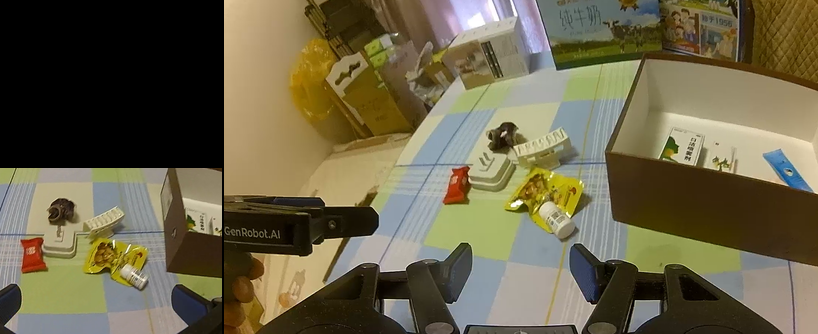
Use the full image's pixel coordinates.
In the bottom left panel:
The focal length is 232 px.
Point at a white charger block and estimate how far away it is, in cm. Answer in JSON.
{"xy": [60, 243], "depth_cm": 43.1}
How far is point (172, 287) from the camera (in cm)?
41.2
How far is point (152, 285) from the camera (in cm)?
41.3
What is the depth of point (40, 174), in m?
0.609
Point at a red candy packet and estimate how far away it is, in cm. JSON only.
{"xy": [32, 255], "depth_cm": 41.3}
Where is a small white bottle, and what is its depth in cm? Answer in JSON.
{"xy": [135, 276], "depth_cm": 39.4}
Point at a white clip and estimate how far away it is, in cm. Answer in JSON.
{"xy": [104, 222], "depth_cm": 45.7}
